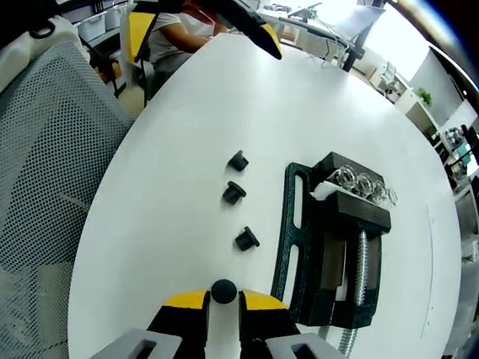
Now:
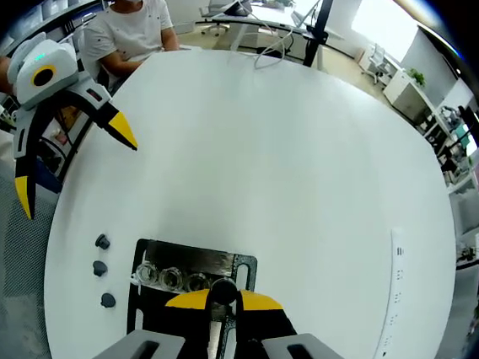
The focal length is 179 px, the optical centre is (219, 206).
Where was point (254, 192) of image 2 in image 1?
[354, 149]
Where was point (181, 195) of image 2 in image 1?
[309, 137]
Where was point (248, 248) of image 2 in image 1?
hidden
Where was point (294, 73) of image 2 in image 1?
[345, 77]
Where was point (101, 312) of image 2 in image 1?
[220, 264]
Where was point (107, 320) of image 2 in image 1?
[231, 276]
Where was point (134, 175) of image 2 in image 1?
[256, 111]
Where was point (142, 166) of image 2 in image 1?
[263, 106]
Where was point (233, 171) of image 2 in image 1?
[337, 131]
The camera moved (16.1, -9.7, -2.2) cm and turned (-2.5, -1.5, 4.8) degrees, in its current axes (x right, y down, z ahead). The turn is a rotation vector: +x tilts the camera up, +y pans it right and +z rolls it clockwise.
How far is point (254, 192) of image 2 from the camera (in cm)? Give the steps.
In image 1: (354, 149)
Lens distortion: too large to triangulate
Depth ≈ 22.0 cm
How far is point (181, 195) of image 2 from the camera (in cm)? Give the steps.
In image 1: (309, 137)
Lens distortion: too large to triangulate
Depth ≈ 21.7 cm
